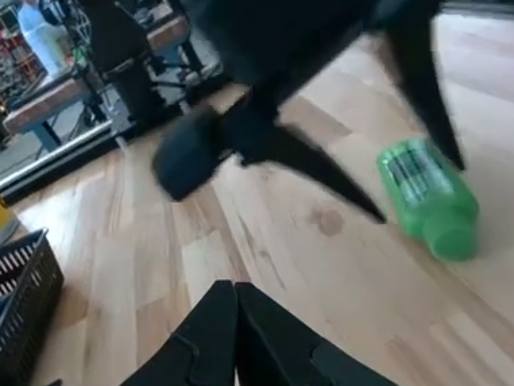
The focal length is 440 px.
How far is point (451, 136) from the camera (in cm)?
20.3
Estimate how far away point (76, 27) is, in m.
0.575
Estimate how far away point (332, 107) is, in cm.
43.5
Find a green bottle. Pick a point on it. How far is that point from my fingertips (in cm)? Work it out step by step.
Where the fingertips would meet: pixel (234, 309), depth ≈ 11.0 cm
Green bottle: pixel (435, 200), depth ≈ 23.5 cm
Forward = object depth − fingertip depth = 23.5 − 11.0 = 12.5 cm
Right of the fingertips ≈ 12.1 cm
Down from the fingertips ≈ -3.7 cm
Straight-line distance = √(forward² + right² + down²) = √(12.5² + 12.1² + (-3.7)²) = 17.8 cm
